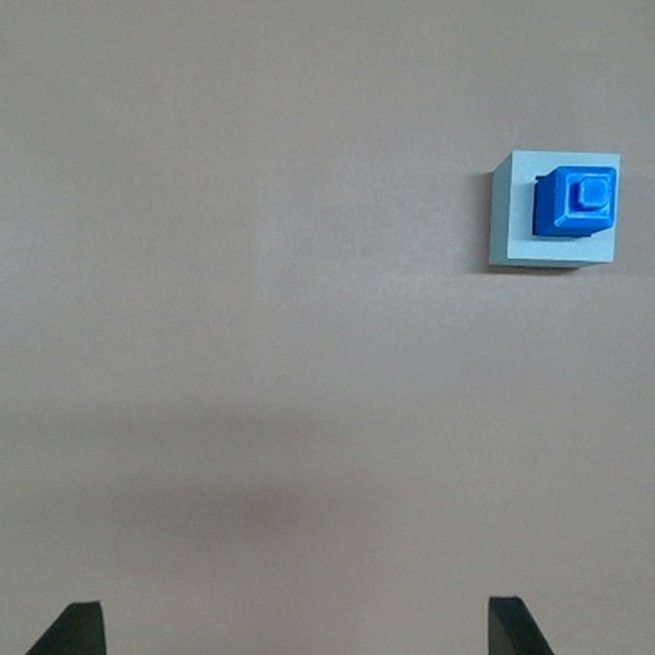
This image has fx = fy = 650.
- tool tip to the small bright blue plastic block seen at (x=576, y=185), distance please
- 44.2 centimeters.
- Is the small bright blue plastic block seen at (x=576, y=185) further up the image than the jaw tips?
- Yes.
